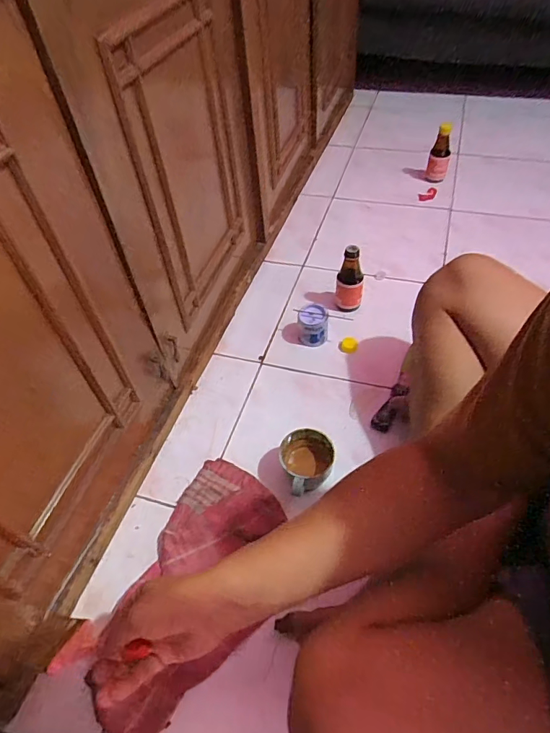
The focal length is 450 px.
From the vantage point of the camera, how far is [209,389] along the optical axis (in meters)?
0.819

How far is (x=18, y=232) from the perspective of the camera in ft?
1.392

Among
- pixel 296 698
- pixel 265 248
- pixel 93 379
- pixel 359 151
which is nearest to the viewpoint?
pixel 296 698

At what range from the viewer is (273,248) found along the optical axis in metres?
1.062

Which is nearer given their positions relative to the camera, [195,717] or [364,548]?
[364,548]

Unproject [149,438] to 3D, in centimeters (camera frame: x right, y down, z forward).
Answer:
(-19.8, 11.3, 71.2)

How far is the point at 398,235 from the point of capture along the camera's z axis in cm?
111.9

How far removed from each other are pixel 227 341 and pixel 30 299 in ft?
1.514

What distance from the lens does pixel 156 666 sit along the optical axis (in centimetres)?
42.5

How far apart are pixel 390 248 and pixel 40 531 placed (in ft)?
3.003

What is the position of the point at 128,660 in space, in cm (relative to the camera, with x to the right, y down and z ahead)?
(-13.3, 26.8, 41.3)

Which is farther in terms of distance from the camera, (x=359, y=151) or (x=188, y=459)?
(x=359, y=151)

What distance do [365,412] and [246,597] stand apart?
0.426 metres

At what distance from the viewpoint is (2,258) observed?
1.380ft

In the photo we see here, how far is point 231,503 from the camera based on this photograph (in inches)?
26.00

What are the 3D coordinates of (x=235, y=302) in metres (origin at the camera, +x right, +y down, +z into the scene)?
(-0.082, -0.133, 0.947)

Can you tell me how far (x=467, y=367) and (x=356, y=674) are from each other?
1.335 feet

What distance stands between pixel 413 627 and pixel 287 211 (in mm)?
951

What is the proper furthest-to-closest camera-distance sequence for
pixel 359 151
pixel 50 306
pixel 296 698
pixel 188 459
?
pixel 359 151
pixel 188 459
pixel 50 306
pixel 296 698

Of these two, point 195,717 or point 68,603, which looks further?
point 68,603

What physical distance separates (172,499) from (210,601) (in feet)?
1.001

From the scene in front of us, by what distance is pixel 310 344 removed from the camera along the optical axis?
87.3 centimetres

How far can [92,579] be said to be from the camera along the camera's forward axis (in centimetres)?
63.7
